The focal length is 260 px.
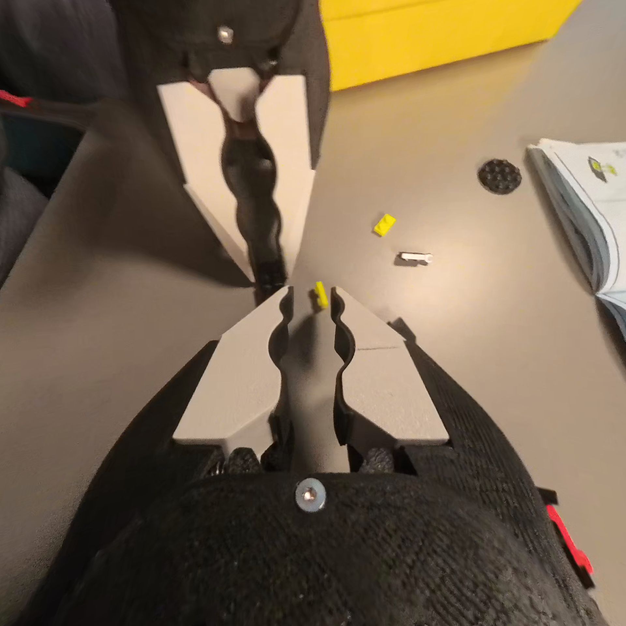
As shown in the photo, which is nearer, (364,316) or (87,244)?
(364,316)

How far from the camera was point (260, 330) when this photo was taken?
10.1cm

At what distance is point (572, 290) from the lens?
0.183m

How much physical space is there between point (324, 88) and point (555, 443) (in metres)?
0.230

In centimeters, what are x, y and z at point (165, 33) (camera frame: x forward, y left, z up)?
(11.0, 6.2, 11.7)

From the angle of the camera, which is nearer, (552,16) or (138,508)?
(138,508)

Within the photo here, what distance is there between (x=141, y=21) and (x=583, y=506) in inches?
12.44

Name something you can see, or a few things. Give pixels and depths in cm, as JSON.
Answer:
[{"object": "yellow plate", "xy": [320, 294], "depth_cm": 16.7}]

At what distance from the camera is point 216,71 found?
0.133 m

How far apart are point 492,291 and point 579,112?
213 mm

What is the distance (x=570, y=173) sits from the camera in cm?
19.6

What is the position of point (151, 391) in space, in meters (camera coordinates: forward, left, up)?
(0.150, 0.093, -0.045)

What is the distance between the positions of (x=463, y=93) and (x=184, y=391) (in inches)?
12.87

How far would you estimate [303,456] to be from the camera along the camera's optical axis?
144mm

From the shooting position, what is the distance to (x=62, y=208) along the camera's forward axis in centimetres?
18.4

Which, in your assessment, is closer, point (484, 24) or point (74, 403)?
point (74, 403)

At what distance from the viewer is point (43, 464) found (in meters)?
0.136

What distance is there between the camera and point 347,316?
10.8 cm
